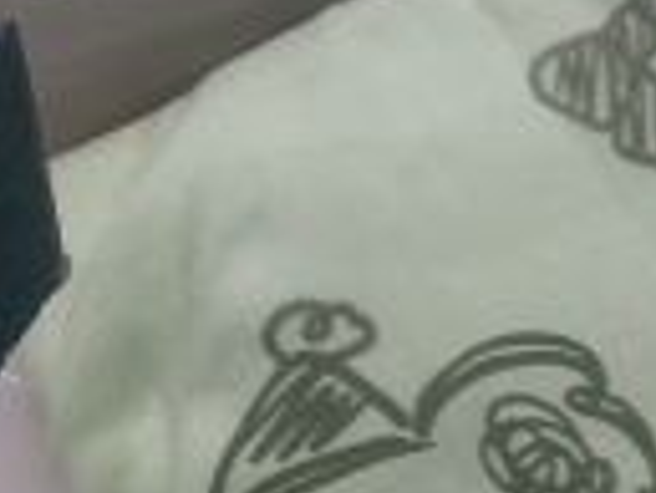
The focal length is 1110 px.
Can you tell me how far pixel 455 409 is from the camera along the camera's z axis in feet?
0.522

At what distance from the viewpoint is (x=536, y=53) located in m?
0.184

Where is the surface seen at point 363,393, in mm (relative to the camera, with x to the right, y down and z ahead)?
(6, 21, 161)

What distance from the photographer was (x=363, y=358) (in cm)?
16.2

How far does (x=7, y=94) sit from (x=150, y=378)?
89 mm

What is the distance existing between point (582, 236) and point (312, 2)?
0.223 ft

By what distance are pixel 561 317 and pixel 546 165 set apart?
0.087ft

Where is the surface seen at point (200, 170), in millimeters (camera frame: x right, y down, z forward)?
(-19, -12, 177)

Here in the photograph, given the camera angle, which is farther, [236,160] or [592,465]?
[236,160]

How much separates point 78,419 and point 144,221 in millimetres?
31

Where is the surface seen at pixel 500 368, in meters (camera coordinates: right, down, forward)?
(0.026, 0.018, 0.161)

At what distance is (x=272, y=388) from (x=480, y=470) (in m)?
0.032

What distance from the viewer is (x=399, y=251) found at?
6.66 inches

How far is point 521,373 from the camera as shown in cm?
16.1

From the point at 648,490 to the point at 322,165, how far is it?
70 millimetres

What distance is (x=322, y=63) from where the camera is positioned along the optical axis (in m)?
0.186

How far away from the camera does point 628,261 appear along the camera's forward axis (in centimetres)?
16.7

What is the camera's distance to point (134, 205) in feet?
0.587

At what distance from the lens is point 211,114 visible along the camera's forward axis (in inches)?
7.19
